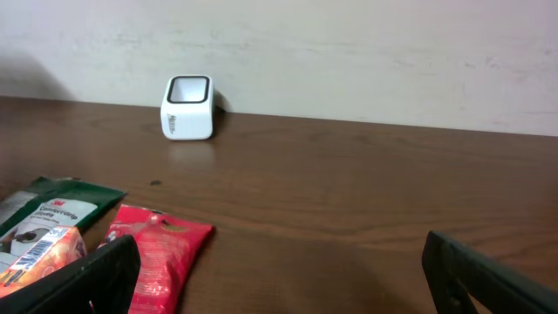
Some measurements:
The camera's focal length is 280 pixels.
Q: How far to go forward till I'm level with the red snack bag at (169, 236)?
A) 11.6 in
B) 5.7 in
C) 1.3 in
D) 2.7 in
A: B
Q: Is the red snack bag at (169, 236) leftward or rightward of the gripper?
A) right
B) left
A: B
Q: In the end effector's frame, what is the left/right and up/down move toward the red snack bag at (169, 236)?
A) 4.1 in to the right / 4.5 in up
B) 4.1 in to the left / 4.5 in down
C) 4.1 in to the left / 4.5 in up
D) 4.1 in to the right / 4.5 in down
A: B
